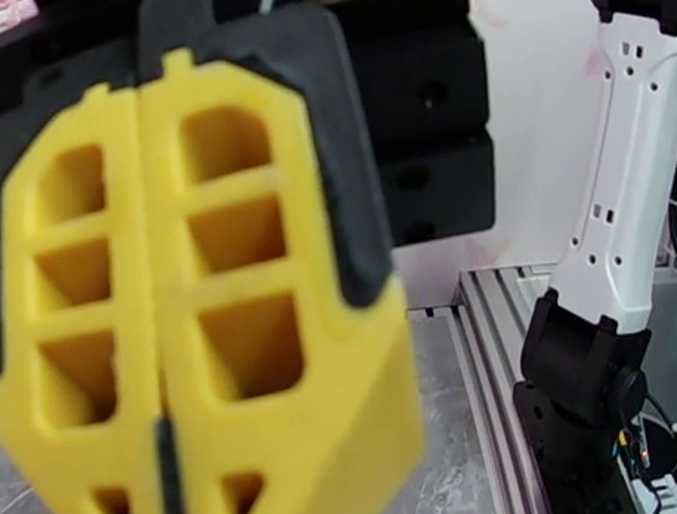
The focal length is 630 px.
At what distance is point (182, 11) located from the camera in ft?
0.26

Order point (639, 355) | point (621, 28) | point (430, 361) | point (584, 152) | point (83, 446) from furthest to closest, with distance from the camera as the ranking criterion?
point (584, 152) > point (430, 361) > point (639, 355) > point (621, 28) > point (83, 446)

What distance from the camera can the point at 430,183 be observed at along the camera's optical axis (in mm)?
119

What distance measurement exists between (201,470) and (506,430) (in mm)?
484

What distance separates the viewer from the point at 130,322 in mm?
62

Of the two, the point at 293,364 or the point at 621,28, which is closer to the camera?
the point at 293,364

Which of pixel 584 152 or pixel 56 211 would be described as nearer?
pixel 56 211

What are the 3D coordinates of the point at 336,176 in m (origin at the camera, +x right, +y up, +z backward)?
(0.000, 0.008, -0.065)

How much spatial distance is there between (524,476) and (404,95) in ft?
1.37

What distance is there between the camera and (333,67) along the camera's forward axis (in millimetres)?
70

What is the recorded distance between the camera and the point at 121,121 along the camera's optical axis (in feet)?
0.23

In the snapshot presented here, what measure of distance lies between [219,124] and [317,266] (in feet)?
0.07

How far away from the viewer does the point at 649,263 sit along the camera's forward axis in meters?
0.36

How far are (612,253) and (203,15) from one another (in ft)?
1.11

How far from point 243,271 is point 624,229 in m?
0.34

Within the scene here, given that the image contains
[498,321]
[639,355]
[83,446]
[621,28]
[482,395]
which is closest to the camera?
[83,446]

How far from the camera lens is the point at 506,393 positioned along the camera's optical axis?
53.7cm

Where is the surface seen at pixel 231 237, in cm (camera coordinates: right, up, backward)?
(-1.2, 0.2, -6.8)

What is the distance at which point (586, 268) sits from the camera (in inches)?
14.71

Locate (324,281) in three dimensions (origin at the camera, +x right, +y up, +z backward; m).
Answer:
(-0.001, -0.002, -0.061)

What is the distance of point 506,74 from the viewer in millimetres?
638

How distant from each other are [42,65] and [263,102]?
47 millimetres
